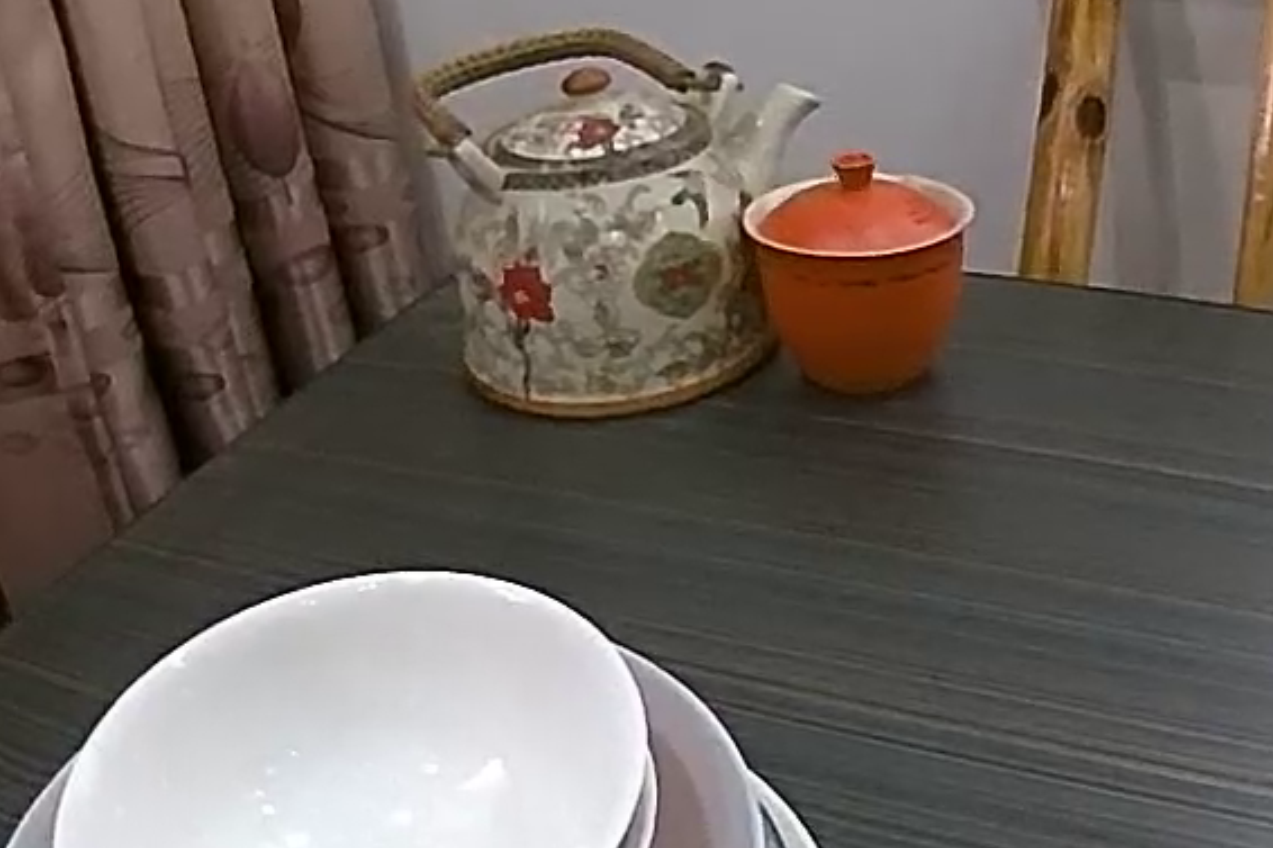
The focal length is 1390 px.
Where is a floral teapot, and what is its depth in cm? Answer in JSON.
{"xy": [599, 241], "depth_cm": 51.5}
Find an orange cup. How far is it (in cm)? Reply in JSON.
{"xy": [862, 253], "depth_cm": 49.2}
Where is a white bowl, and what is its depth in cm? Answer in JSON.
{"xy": [349, 822], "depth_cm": 26.0}
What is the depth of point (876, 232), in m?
0.496
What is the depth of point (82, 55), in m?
0.789
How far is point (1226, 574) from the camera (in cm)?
42.2
